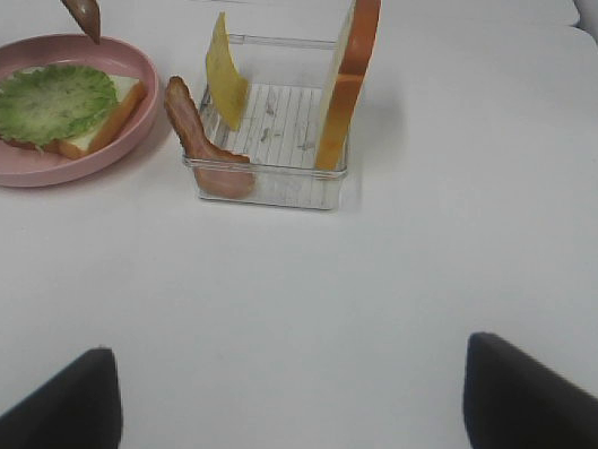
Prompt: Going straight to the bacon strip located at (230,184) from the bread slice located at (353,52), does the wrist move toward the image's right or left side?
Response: left

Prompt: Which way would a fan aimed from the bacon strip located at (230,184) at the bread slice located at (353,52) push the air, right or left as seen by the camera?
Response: right

